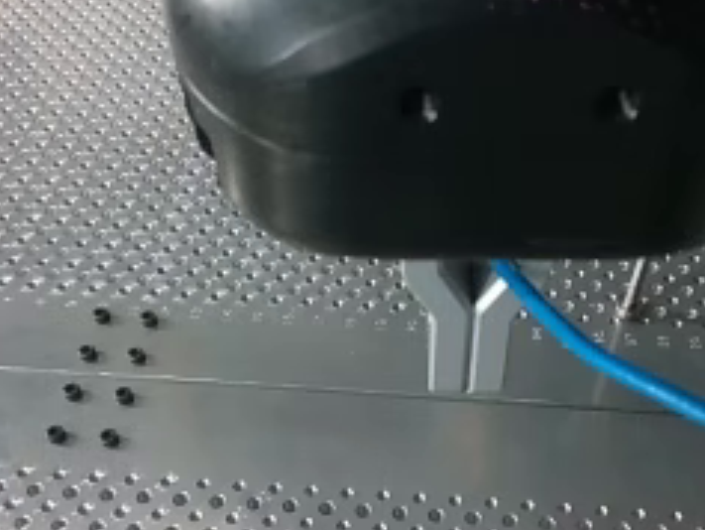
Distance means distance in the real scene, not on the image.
| Euclidean distance the spot at pixel (409, 299) to the spot at pixel (635, 272) | 14 centimetres |
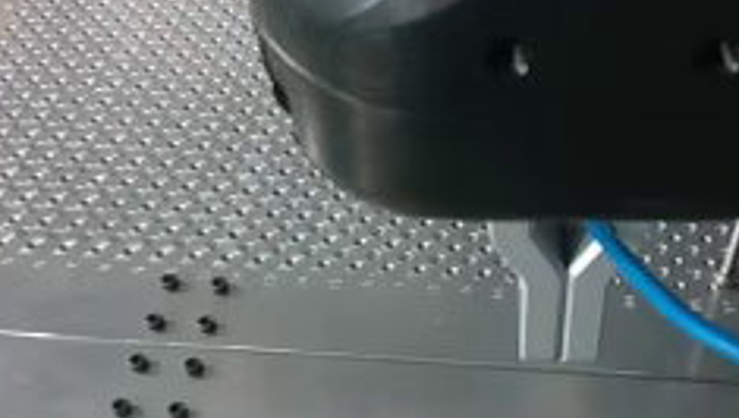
| Euclidean distance the spot at pixel (627, 385) to the thin post seen at (734, 249) | 11 centimetres |
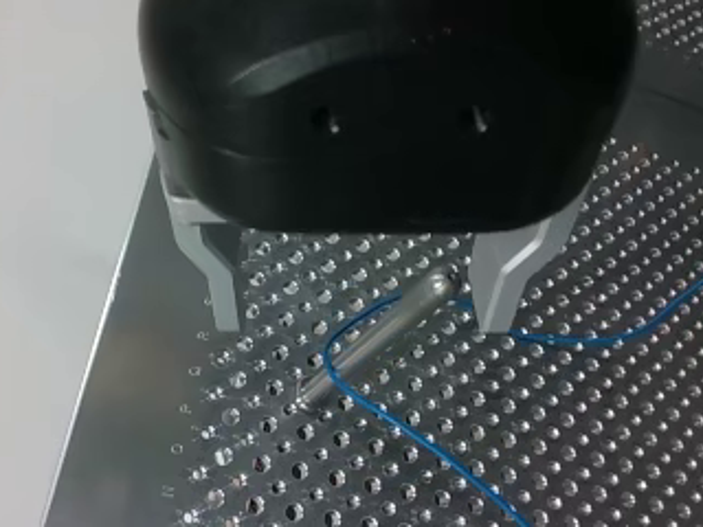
| Euclidean distance the spot at pixel (523, 440) to the plain metal post seen at (378, 330) | 18 centimetres |
